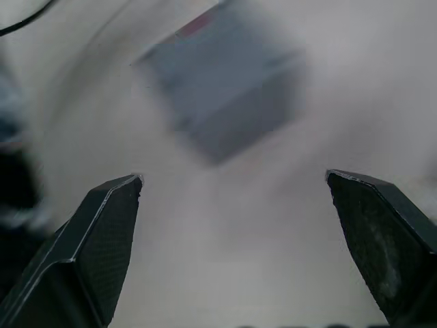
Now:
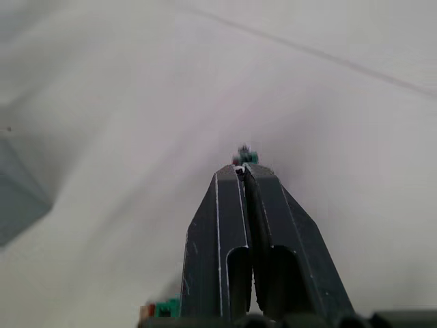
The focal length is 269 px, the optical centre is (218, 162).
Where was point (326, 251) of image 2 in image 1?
on the gripper
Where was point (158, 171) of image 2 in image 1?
[365, 124]
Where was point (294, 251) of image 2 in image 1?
on the gripper
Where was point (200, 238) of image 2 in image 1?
on the gripper
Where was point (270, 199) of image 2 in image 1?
on the gripper
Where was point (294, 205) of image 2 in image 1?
on the gripper
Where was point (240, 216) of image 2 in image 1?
on the gripper
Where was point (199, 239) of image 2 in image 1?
on the gripper
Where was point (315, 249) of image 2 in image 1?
on the gripper
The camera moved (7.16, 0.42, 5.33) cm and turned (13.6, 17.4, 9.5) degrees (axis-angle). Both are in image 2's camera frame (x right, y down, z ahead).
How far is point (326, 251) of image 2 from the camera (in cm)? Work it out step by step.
Same point in image 1: it moves with the camera, so can't triangulate
Estimated depth ≈ 6.1 cm
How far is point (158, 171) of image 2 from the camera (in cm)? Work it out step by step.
Same point in image 1: (365, 124)
Lens distortion: small
Without the rotation = (365, 124) rotated by (-13.6, -17.4, -9.5) degrees = (268, 174)
Shift in x = 268 - 158 = 110 px
Pixels from centre = 268 - 218 = 50 px
Depth = (focal length * move right - pixels from centre * move ahead) / shift = (269 * 7.16 - 50 * 5.33) / 110 = (1926.04 - 266.5) / 110 = 1659.54 / 110 = 15.1 cm
